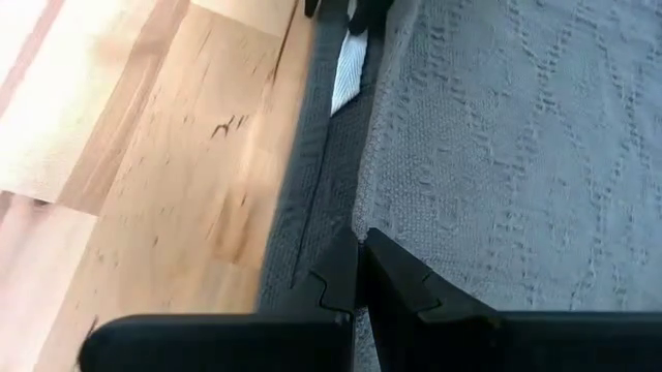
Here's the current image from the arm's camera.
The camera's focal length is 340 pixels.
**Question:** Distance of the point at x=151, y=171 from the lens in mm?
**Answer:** approximately 140 mm

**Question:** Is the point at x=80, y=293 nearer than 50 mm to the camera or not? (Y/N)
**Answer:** N

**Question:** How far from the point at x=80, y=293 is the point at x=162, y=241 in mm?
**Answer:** approximately 34 mm

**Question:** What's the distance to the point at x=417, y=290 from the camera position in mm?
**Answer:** approximately 65 mm

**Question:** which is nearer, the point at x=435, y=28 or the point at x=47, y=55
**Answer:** the point at x=47, y=55

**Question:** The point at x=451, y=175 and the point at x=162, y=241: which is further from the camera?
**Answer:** the point at x=451, y=175

